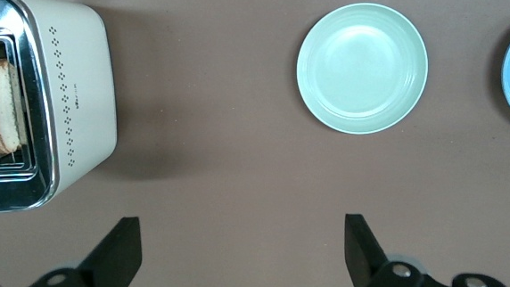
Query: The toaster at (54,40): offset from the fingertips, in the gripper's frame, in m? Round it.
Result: Shift 0.23 m to the left, 0.10 m up and 0.24 m forward.
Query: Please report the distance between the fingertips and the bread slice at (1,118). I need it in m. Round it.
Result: About 0.34 m straight-line.
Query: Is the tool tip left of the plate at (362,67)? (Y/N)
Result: Y
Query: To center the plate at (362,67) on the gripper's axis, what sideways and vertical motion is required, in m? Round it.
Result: The in-plane displacement from the gripper axis to the plate at (362,67) amounts to 0.16 m to the right and 0.07 m up.
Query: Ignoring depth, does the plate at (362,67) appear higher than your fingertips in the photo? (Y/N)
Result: Y.
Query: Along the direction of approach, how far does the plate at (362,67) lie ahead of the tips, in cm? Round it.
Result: 38 cm in the pointing direction.
